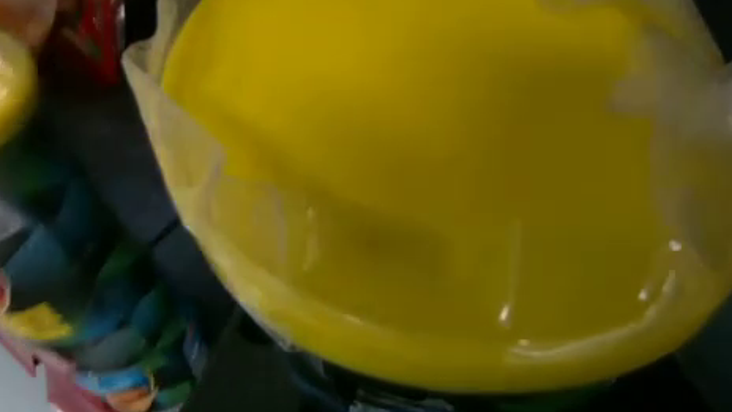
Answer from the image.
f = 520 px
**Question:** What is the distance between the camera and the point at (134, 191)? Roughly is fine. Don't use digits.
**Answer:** Three hundred ninety millimetres.

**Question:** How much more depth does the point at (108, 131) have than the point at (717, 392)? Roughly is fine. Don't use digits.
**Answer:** One hundred thirty-two millimetres.

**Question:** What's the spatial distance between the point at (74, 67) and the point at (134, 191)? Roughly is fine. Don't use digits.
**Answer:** One hundred forty-four millimetres.

